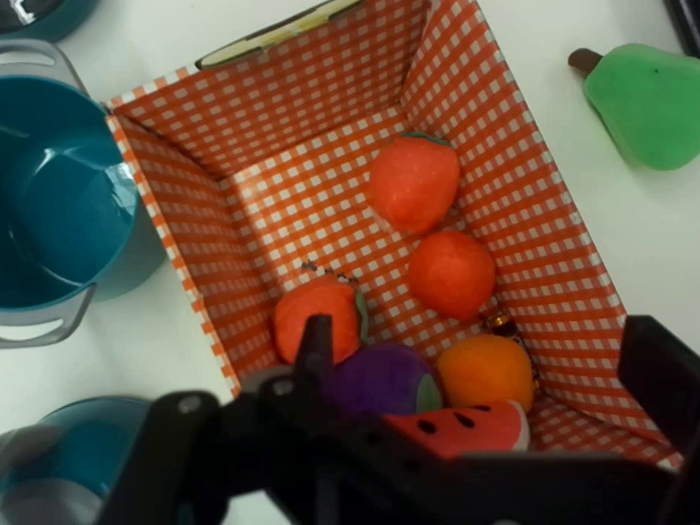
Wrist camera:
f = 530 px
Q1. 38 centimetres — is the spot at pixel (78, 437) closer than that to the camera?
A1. Yep

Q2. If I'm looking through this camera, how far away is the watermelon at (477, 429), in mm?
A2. 233 millimetres

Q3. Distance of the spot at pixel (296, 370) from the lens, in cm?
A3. 12.4 centimetres

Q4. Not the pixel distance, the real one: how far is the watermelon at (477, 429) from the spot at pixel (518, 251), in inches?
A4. 4.1 inches

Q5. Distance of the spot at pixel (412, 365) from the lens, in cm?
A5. 27.4 centimetres

